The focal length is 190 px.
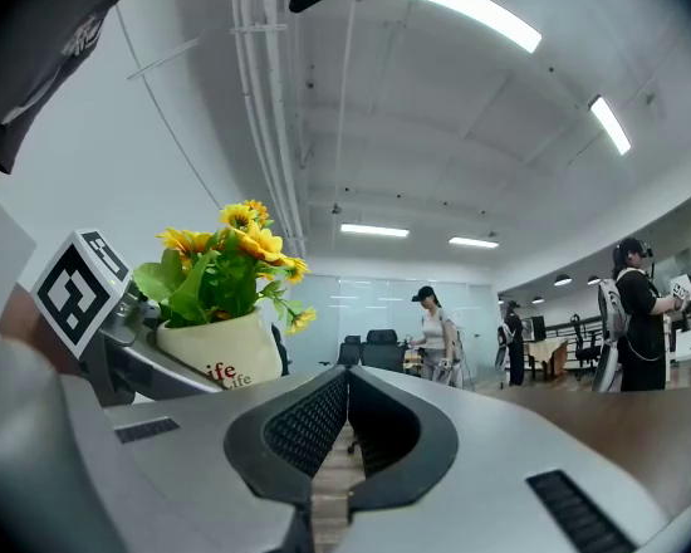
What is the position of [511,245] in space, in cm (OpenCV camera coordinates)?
(458.4, -81.8, 413.6)

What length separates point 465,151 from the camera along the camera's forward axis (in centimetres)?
247.2

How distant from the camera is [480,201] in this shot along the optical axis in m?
3.584

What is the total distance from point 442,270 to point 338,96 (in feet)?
14.875

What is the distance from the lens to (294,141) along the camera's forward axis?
80.16 inches

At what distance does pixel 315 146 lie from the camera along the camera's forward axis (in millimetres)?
2724

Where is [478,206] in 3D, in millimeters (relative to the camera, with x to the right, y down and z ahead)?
(3144, -1647, 3757)

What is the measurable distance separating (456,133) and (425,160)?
697mm

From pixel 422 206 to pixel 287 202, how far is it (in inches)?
114.72

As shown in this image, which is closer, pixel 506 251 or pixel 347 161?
pixel 347 161

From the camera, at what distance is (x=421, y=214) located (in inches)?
154.41

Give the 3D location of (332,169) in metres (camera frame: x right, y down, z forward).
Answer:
(-0.256, -1.978, 3.197)

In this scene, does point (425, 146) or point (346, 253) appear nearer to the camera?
point (425, 146)

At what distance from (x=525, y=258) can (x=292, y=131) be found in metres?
5.797

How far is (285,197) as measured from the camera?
8.251 ft

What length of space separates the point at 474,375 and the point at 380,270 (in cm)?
371.7

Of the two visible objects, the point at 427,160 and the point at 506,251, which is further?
the point at 506,251

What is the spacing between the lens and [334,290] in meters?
4.293

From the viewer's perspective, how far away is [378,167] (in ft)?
10.132

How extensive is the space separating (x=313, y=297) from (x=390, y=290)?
179.7 cm

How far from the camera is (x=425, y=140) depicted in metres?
2.427
